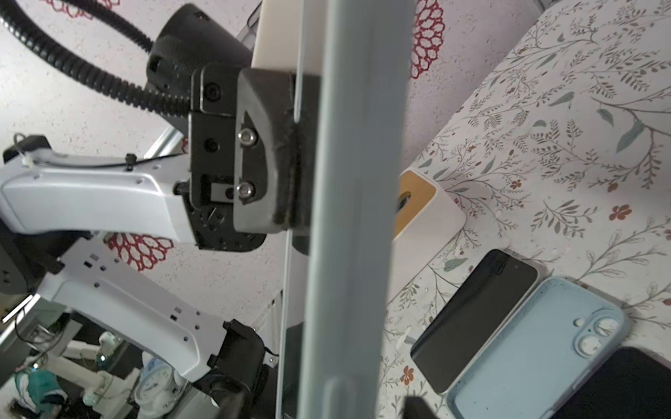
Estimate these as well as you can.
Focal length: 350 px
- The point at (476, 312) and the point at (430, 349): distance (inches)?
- roughly 2.4 inches
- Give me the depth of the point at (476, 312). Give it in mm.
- About 363 millimeters.
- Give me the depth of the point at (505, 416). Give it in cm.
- That's 28.7 centimeters.
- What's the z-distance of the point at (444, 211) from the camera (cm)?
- The point at (444, 211) sits about 45.9 centimeters away.
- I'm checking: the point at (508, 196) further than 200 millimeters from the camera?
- Yes.
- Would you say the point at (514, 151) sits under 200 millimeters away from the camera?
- No.
